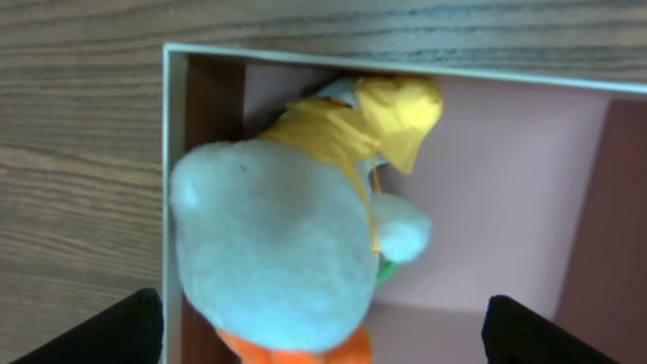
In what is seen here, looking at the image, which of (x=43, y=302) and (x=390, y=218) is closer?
(x=390, y=218)

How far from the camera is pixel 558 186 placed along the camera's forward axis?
203mm

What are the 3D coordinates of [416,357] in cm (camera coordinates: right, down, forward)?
(5.6, 10.6, 23.3)

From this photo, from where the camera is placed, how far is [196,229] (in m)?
0.114

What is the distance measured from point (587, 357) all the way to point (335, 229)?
0.070 m

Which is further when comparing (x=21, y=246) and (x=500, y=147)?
(x=21, y=246)

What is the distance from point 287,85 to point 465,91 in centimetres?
9.1

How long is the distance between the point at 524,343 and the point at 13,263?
27.8cm

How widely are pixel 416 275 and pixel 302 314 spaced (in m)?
0.122

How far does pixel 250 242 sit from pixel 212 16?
0.137m

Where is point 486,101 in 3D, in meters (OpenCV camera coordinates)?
(0.083, -0.041, 0.195)

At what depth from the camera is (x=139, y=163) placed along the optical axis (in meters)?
0.215

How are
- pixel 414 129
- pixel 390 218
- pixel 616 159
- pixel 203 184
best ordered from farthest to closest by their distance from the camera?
pixel 616 159
pixel 414 129
pixel 390 218
pixel 203 184

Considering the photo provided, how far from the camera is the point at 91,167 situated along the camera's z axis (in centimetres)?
21.7

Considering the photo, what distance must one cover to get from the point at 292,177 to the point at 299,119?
0.114 feet

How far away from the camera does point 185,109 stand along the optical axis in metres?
0.126

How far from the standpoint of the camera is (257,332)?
0.377 ft

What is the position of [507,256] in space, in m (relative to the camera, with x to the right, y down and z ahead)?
(0.103, 0.042, 0.214)

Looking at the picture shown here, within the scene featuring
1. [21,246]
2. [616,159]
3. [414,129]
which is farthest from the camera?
[21,246]

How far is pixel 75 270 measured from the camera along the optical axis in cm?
23.3

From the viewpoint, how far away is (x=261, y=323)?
0.373 feet

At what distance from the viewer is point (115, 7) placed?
19.6cm
